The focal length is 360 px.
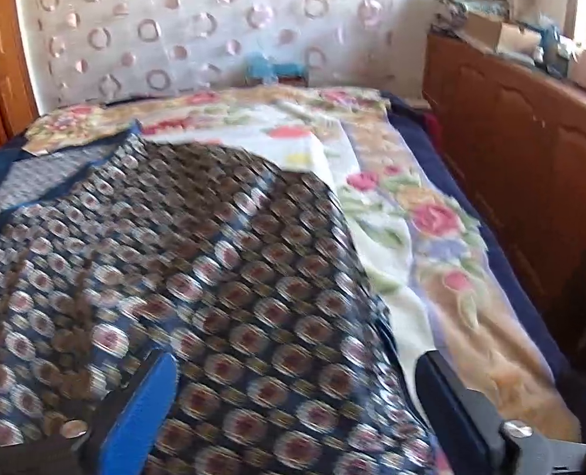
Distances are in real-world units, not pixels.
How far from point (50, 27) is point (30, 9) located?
0.222 meters

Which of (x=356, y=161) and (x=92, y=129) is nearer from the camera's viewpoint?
(x=356, y=161)

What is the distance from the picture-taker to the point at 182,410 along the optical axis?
150 mm

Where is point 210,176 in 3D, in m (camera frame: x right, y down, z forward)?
(-0.068, -0.051, 0.298)

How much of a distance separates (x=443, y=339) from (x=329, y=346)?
1.291 ft

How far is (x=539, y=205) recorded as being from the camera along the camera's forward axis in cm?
107.6

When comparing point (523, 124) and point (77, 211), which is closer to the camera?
point (77, 211)

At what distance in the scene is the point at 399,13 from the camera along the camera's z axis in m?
1.676

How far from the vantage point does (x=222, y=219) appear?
0.247 m

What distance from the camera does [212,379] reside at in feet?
0.537

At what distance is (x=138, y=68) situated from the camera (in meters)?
1.794

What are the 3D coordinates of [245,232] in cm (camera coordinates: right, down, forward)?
(-3.1, -0.3, 24.2)

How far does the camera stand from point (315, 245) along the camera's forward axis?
239 mm

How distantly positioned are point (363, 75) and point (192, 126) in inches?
47.60

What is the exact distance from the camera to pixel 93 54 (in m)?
1.709

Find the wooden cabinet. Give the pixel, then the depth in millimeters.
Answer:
(533, 143), 1073 millimeters

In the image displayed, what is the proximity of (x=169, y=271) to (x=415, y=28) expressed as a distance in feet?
6.808

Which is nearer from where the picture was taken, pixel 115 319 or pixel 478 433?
pixel 478 433
